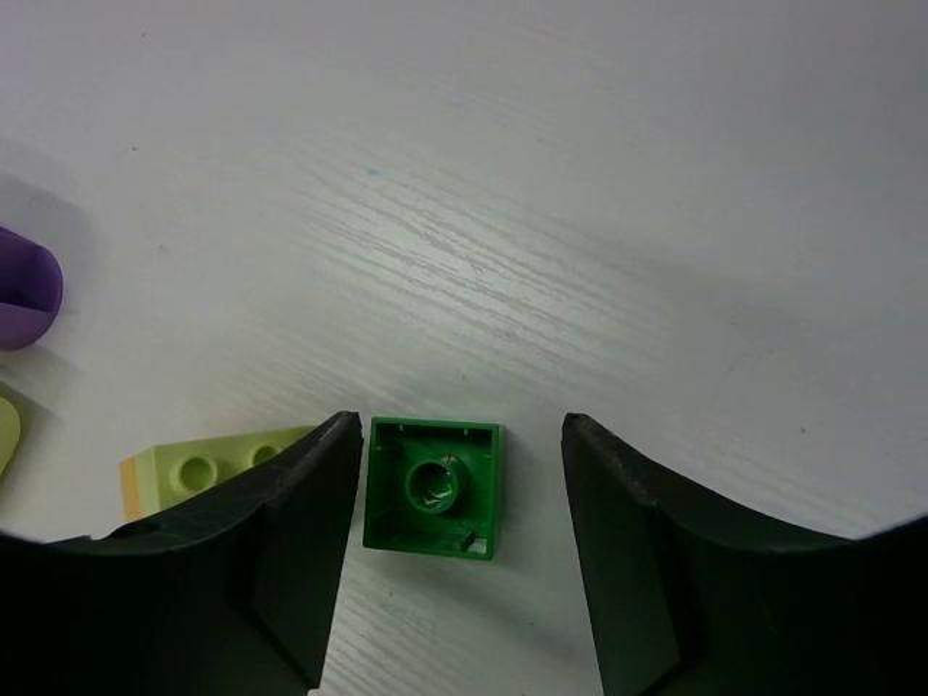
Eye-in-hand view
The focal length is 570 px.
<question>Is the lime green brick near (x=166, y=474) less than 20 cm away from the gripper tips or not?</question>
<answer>yes</answer>
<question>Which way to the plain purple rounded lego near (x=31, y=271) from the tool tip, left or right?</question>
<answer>left</answer>
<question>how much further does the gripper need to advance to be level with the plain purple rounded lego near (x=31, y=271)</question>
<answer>0.053 m</answer>
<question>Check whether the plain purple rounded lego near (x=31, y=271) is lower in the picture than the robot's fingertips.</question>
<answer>no</answer>
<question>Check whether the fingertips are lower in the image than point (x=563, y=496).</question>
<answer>no</answer>
